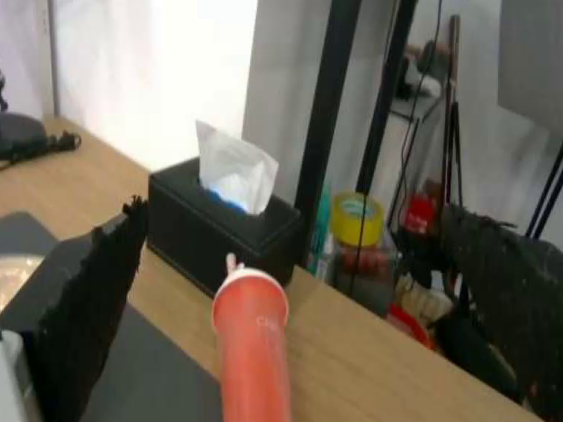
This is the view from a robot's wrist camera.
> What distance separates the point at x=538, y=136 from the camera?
~2064 millimeters
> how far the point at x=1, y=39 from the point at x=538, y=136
~2454 millimeters
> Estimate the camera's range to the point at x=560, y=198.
~2032 millimeters
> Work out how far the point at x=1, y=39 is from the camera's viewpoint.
~854 millimeters
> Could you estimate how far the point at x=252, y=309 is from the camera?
~390 millimeters
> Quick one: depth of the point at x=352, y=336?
~522 millimeters
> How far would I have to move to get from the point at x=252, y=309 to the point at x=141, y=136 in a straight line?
~448 millimeters
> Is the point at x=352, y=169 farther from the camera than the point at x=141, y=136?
yes
